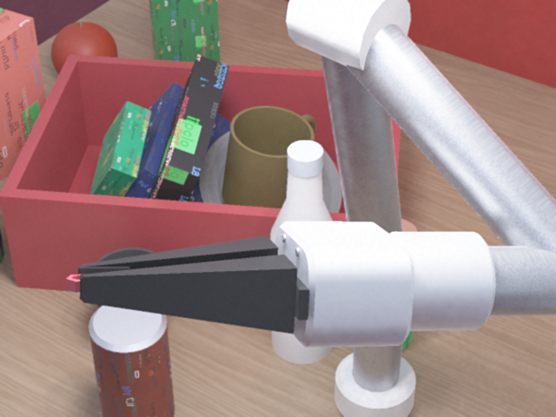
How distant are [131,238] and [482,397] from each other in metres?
0.37

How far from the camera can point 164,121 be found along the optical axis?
1.22m

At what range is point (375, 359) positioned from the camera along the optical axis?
3.264ft

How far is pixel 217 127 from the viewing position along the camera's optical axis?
127.9 centimetres

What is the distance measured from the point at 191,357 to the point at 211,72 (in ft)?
0.96

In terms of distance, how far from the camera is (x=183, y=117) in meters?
1.12

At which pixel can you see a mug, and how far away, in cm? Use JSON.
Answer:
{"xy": [255, 168], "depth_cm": 112.5}

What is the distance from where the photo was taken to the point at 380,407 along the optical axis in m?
1.01

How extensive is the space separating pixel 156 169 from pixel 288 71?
208 mm

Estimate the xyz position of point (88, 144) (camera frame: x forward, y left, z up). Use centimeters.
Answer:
(136.5, 22.6, 7.6)

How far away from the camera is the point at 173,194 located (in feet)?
3.63

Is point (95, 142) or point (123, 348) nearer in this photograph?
point (123, 348)

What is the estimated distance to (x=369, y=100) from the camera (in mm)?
779

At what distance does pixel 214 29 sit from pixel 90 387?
453 millimetres

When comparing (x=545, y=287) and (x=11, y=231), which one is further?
(x=11, y=231)

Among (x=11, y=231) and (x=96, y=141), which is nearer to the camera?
(x=11, y=231)

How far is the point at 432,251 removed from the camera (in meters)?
0.67

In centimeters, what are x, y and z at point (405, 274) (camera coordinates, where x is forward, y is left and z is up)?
(64.1, -7.1, -3.7)

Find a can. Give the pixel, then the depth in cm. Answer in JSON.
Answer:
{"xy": [132, 363], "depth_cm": 95.6}
